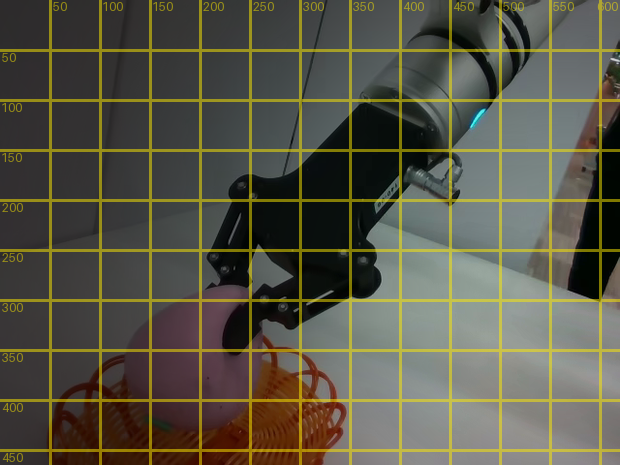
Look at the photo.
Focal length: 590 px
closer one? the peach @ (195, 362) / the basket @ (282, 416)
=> the peach
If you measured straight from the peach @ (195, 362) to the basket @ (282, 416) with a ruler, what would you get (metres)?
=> about 0.136m
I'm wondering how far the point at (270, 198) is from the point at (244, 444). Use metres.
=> about 0.151m
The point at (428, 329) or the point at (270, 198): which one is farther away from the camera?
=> the point at (428, 329)
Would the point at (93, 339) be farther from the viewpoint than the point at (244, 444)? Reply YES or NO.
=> YES
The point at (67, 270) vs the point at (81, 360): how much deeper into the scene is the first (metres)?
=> about 0.110m
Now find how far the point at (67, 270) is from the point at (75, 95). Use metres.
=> about 0.145m
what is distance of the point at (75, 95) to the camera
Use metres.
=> about 0.491m
